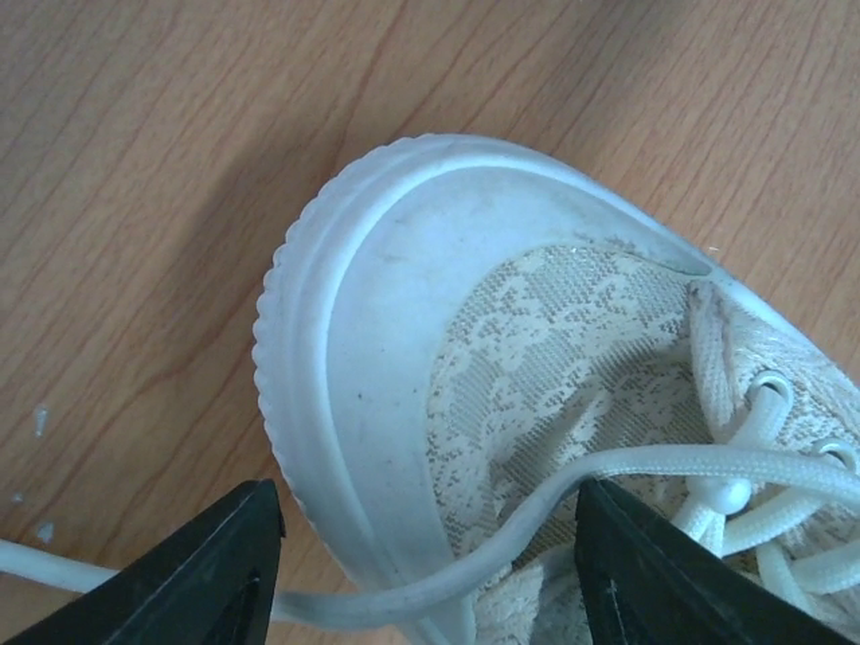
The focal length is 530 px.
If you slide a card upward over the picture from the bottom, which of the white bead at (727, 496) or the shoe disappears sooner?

the white bead

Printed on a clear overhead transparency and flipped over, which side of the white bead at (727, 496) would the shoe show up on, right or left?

right

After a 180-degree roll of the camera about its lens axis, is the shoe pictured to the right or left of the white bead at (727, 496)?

right

